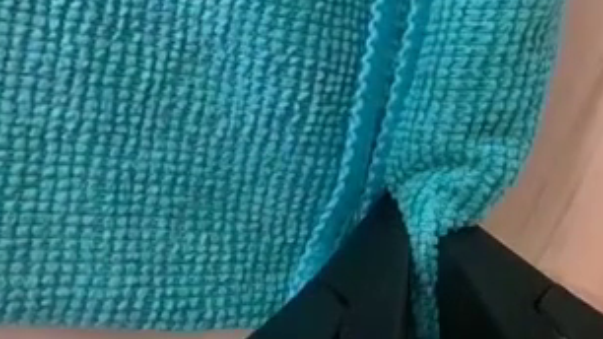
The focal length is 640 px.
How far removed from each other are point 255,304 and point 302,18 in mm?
47

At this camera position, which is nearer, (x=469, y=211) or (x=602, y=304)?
(x=469, y=211)

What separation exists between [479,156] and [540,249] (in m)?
0.038

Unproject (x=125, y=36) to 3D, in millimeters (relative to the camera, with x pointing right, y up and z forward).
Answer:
(-25, 19, 94)

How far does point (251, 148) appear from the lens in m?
0.103

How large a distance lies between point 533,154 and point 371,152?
0.119 ft

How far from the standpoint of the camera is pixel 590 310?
6.7 centimetres

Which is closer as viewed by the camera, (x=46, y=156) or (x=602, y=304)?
(x=46, y=156)

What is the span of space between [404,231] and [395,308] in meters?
0.024

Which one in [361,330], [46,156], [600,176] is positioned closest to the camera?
[361,330]

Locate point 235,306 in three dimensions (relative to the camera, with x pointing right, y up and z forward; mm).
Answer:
(-10, -22, 108)

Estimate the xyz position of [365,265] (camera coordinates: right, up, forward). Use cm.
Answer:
(0.8, -1.2, 8.0)

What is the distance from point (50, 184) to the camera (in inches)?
3.77

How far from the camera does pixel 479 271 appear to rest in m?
0.077

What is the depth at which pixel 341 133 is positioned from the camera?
0.107 meters

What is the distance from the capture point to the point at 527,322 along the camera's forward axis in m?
0.065

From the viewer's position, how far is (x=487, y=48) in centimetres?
9.8

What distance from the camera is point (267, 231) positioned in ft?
0.350

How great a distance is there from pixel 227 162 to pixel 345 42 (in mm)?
27

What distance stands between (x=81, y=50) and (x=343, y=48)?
1.56 inches

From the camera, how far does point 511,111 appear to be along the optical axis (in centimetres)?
10.1

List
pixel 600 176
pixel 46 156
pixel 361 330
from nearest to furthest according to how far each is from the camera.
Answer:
pixel 361 330, pixel 46 156, pixel 600 176
